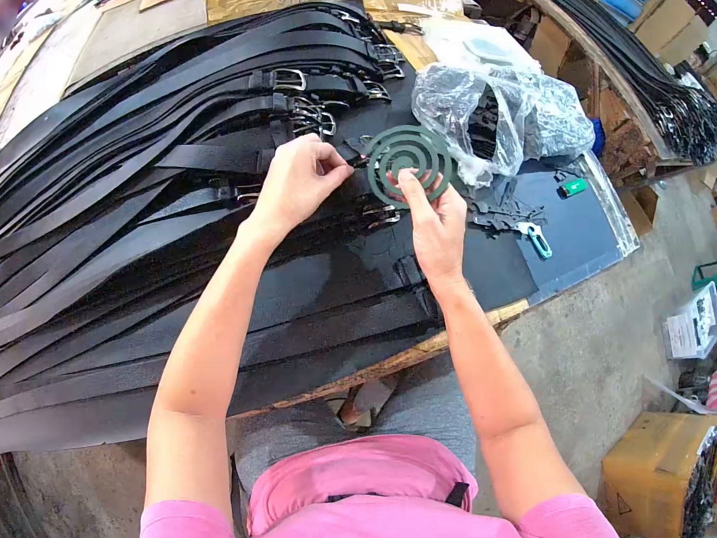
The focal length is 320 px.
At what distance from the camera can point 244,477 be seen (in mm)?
377

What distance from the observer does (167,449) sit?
0.659 feet

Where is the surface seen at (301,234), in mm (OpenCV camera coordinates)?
(-74, -44, 403)

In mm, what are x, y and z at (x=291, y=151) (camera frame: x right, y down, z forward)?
(-64, -113, 286)

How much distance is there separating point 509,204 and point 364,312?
28.7 centimetres

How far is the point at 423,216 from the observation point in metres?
0.292

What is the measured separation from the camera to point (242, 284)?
0.261 metres

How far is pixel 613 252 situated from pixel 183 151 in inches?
29.47

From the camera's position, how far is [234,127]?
0.373 m

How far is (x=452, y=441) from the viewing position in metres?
0.415

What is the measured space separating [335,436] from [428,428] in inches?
5.51

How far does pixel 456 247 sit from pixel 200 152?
34.6cm

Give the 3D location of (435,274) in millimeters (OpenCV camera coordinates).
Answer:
(77, 5, 308)

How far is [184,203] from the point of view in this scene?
0.385 metres

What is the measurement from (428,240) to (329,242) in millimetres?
148

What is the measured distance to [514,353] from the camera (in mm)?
1172

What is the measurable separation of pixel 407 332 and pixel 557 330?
1.231 m

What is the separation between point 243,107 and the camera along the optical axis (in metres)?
0.371

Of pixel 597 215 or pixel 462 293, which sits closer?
pixel 462 293
